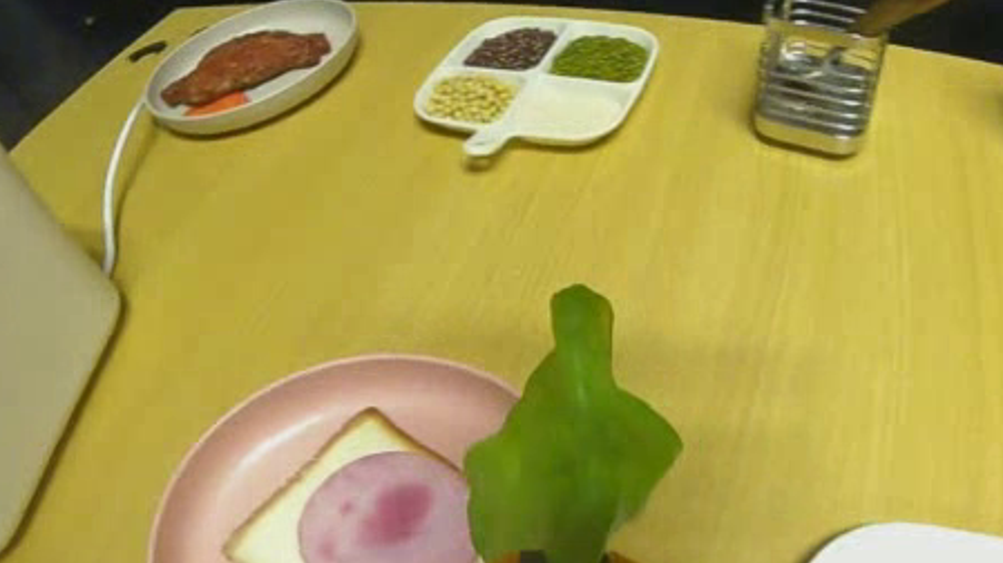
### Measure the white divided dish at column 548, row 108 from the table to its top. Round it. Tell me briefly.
It's 2 cm tall.

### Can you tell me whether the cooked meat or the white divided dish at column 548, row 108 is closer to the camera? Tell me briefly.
Should be the white divided dish.

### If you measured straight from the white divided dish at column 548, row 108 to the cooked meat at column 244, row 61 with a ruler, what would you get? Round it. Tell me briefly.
That's roughly 30 cm.

